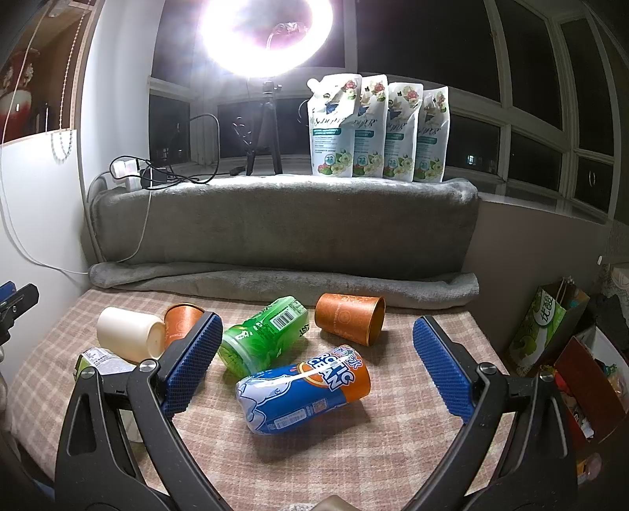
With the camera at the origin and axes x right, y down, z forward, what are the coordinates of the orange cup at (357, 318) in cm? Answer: (5.2, 8.7, 29.0)
